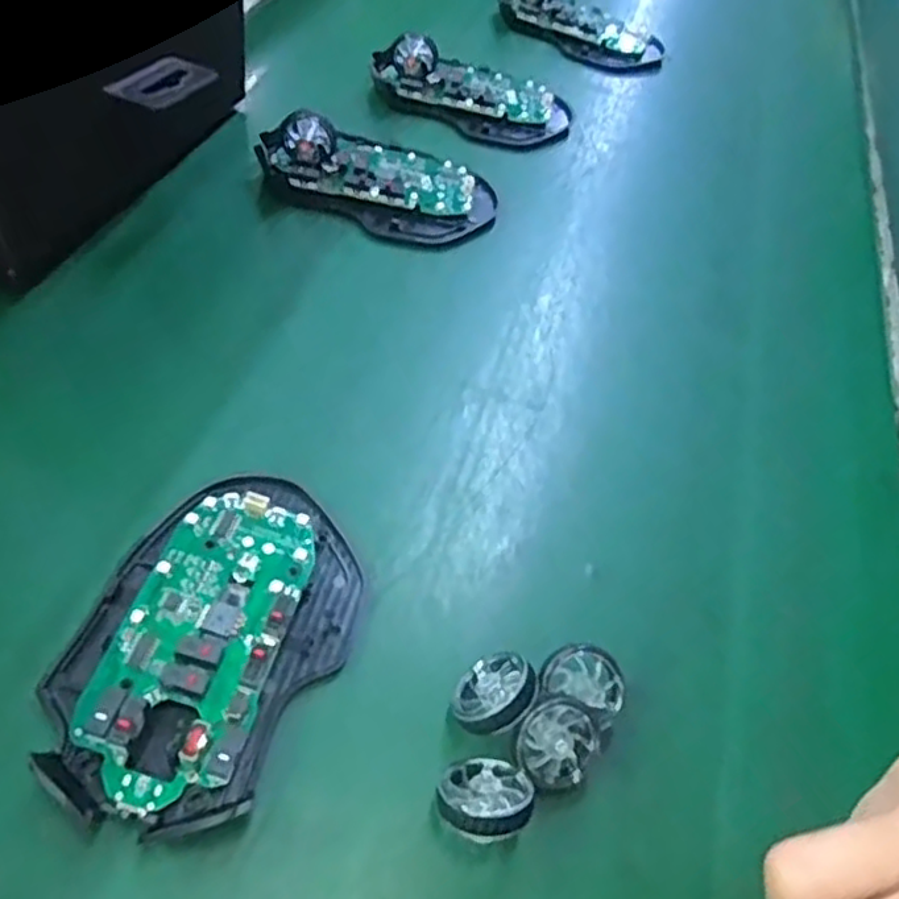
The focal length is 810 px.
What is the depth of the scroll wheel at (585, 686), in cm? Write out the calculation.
Opposite edges: (543, 662), (624, 702)
Real size ~ 2.7 cm
Size in the image = sqrt((624 - 543)**2 + (702 - 662)**2) = 90 px
Distance = focal length * real size / size in the image = 810 * 2.7 / 90 = 24.3 cm
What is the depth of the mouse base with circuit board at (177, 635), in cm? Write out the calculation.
Opposite edges: (311, 496), (86, 824)
Real size ~ 12.0 cm
Size in the image = sqrt((311 - 86)**2 + (824 - 496)**2) = 398 px
Distance = focal length * real size / size in the image = 810 * 12.0 / 398 = 24.4 cm
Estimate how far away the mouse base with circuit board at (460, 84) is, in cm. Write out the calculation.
Opposite edges: (372, 53), (568, 134)
Real size ~ 12.3 cm
Size in the image = sqrt((568 - 372)**2 + (134 - 53)**2) = 212 px
Distance = focal length * real size / size in the image = 810 * 12.3 / 212 = 47.0 cm
